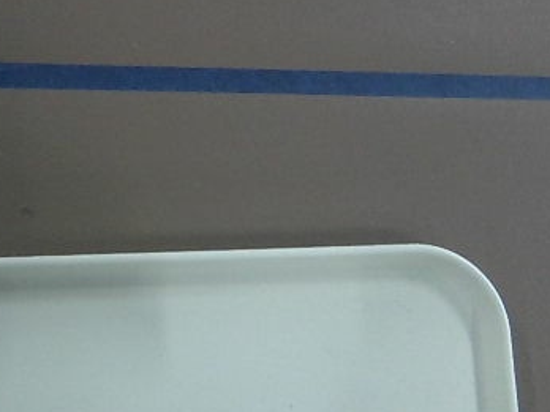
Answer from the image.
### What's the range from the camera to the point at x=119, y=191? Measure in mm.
263 mm

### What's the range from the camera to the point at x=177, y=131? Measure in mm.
270 mm

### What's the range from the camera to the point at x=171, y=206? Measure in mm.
266 mm

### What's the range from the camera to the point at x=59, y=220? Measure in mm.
258 mm

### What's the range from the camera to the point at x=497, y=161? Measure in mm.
292 mm

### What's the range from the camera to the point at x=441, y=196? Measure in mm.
285 mm

